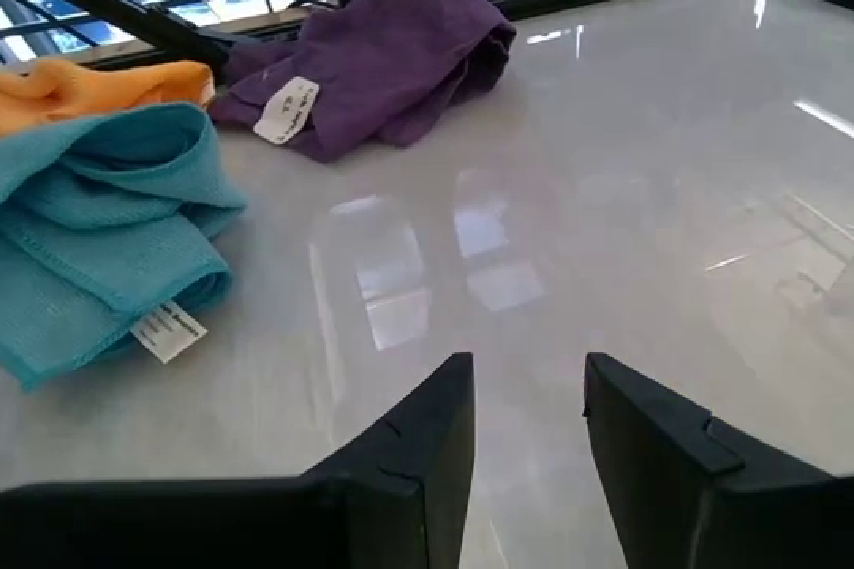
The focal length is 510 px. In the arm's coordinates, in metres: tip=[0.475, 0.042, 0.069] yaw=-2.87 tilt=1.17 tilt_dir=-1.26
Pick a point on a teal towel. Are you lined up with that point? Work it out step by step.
Teal towel: pixel (106, 198)
Where the gripper would land, going straight down: (544, 513)
Error right in the picture ≈ -0.183 m
Error up in the picture ≈ 0.126 m
Picture right, in the arm's axes = (cos(yaw), sin(yaw)) = (cos(-2.87), sin(-2.87)) = (-0.963, -0.268)
Picture up, in the arm's axes = (-sin(yaw), cos(yaw)) = (0.268, -0.963)
Move = error right * picture right + error up * picture up = -0.183 * (-0.963, -0.268) + 0.126 * (0.268, -0.963) = (0.210, -0.072) m
New position = tip + move = (0.475, 0.042) + (0.210, -0.072) = (0.685, -0.030) m
Length of the move = sqrt(0.210^2 + (-0.072)^2) = 0.222 m
Lined up (within 0.02 m)? 0.222 >= 0.02, so no
